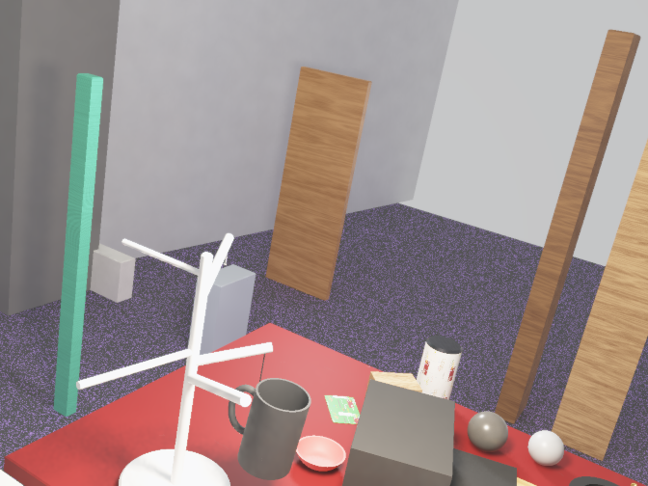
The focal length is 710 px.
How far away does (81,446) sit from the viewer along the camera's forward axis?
40.20 inches

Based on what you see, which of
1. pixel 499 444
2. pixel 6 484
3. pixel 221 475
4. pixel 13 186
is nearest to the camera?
pixel 6 484

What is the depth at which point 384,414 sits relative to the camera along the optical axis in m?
1.079

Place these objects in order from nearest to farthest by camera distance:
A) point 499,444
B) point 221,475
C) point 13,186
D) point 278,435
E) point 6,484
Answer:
point 6,484
point 278,435
point 221,475
point 499,444
point 13,186

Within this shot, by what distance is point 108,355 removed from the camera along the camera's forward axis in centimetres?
276.1

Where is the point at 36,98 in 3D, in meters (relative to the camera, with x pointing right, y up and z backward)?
(-1.106, 0.554, -2.694)

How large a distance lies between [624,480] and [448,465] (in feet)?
1.354

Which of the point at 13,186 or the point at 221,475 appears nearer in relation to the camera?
the point at 221,475

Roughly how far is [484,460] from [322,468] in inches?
11.59

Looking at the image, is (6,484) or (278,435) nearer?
(6,484)

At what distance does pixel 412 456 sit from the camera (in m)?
0.988

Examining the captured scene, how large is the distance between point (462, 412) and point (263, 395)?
509 millimetres

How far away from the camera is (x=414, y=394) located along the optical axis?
1.153 meters

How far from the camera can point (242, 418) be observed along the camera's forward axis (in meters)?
1.172

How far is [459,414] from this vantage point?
1.321 metres

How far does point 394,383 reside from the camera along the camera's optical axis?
1269 millimetres

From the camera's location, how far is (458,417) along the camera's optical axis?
4.299ft

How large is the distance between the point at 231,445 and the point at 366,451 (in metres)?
0.235

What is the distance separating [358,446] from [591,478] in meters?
0.389

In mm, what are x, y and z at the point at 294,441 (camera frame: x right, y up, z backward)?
(-38, -258, -928)

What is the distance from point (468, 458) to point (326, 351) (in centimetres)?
38.5

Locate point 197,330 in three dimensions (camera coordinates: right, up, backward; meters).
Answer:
(-0.159, -0.110, -0.890)
